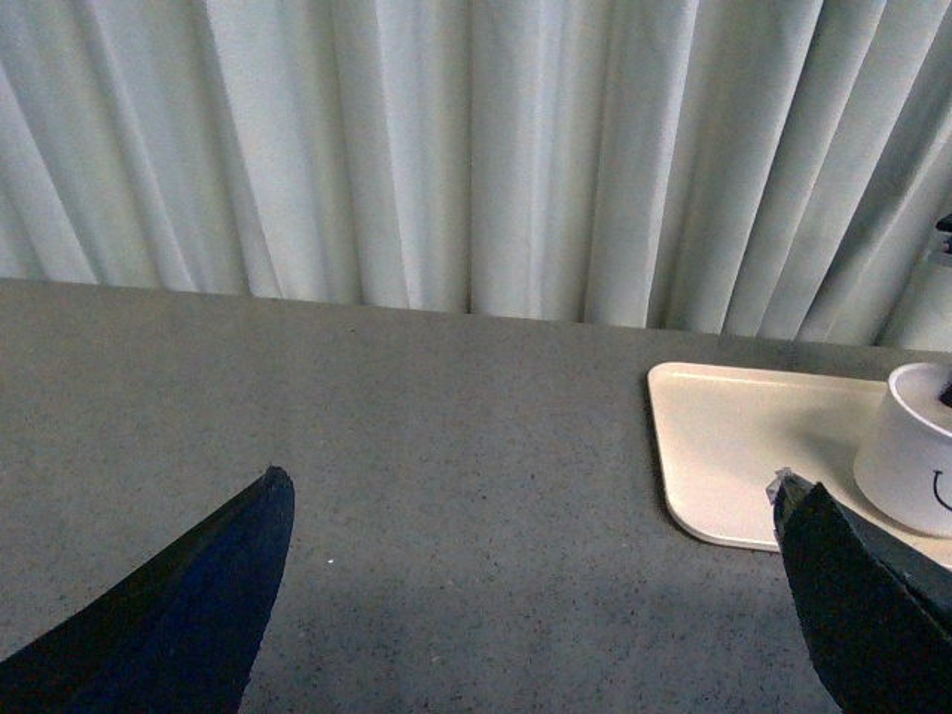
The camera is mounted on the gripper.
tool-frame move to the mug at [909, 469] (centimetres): 27.1 to the right, 17.8 down, 21.7 forward
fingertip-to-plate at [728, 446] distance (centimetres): 44.3
